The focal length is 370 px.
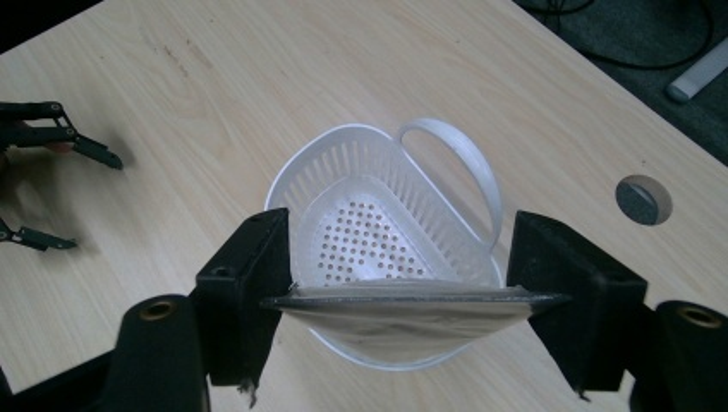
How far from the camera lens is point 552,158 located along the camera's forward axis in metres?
0.358

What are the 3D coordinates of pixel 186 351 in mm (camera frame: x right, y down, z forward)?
(-27, 22, 57)

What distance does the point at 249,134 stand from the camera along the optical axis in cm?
37.2

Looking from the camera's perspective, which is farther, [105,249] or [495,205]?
[105,249]

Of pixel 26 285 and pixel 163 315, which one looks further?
pixel 26 285

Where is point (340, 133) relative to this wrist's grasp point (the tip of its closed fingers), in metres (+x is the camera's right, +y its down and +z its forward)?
(-0.024, -0.057, 0.147)

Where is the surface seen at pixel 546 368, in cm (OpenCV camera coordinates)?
(14.5, 12.9, 29.4)

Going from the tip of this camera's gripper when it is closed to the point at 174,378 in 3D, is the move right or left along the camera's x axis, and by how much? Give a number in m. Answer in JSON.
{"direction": "left", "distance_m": 0.035}

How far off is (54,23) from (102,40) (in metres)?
0.115

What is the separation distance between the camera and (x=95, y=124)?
0.383 m

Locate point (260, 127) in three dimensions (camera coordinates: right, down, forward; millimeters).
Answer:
(-104, -78, 375)

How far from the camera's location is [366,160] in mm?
295

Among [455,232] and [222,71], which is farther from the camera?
[222,71]

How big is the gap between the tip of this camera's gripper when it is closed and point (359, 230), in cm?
22.2

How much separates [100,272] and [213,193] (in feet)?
0.391

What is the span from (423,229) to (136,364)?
26.1 centimetres

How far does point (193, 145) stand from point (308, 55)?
0.507 feet

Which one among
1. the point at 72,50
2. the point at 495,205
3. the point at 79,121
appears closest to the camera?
the point at 495,205

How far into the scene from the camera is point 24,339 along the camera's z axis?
0.313m

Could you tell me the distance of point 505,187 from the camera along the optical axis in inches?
13.70

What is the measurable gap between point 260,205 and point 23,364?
0.230 metres

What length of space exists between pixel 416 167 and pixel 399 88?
0.176 metres

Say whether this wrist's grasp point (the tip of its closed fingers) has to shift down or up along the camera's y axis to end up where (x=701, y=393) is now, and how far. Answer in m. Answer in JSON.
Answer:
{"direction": "down", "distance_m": 0.018}

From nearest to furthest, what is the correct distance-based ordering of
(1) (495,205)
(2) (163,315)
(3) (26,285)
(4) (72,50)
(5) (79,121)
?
(2) (163,315) → (1) (495,205) → (3) (26,285) → (5) (79,121) → (4) (72,50)

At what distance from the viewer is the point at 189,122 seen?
380 millimetres

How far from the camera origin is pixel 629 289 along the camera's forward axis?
0.066 meters

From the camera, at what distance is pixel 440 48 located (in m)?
0.405
